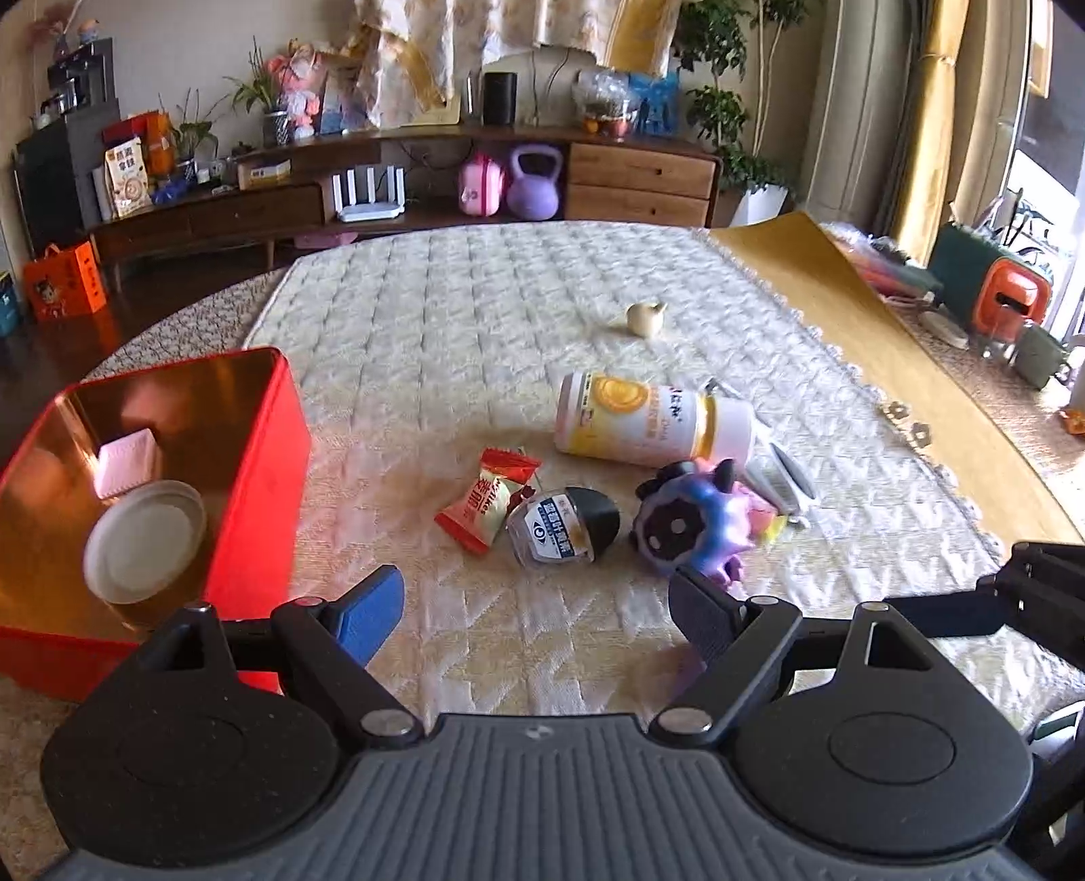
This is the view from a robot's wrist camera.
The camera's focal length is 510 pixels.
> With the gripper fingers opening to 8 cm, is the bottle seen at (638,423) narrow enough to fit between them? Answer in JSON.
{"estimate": true}
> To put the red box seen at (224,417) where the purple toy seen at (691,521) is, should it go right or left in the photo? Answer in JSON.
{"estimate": "right"}
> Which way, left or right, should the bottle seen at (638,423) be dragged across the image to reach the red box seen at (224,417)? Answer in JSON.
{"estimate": "left"}
